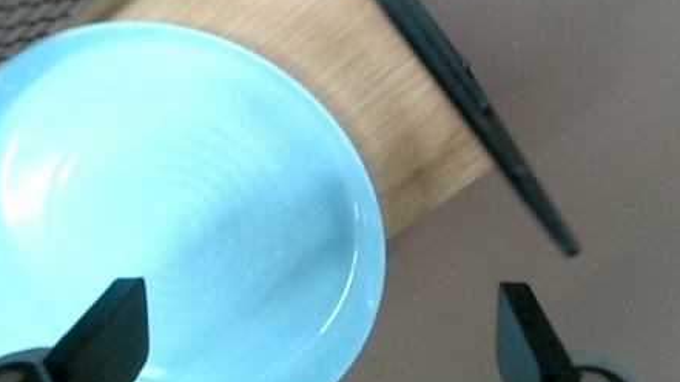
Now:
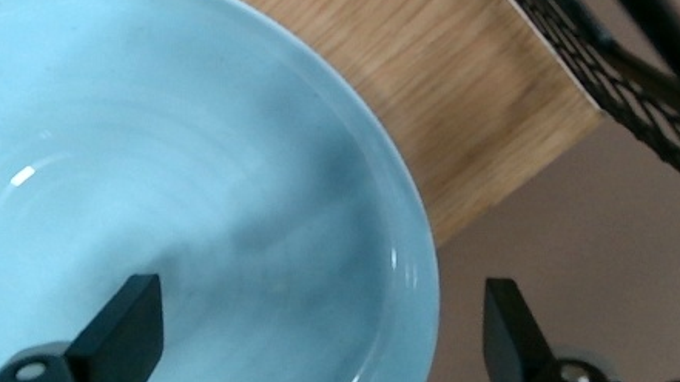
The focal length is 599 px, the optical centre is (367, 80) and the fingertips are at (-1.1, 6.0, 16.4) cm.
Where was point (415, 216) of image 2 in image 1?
[372, 210]
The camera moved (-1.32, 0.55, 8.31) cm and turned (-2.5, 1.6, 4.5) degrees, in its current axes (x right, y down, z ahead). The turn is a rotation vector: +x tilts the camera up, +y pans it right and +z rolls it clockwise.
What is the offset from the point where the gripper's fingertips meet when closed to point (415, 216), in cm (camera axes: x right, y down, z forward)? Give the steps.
In image 1: (372, 210)
Lens distortion: small
Corrected for the turn = (372, 210) rotated by (2.5, -1.6, -4.5) degrees = (364, 183)
Parallax in x = 364 - 415 = -51 px
Pixels from centre = 364 - 367 = -3 px
Depth = (focal length * move right - pixels from centre * move ahead) / parallax = (599 * (-1.32) - (-3) * 8.31) / (-51) = (-790.68 - (-24.93)) / (-51) = -765.75 / (-51) = 15.0 cm
Right of the camera = (x - centre x) * depth / focal length = (415 - 367) * 15.0 / 599 = 1.2 cm
Down from the camera = (y - centre y) * depth / focal length = (216 - 80) * 15.0 / 599 = 3.4 cm
Offset = (right, down, depth) - fingertips = (1.2, 3.4, 15.0) - (-1.1, 6.0, 16.4) = (2.3, -2.6, -1.4) cm
Would the fingertips close on that exact spot? no
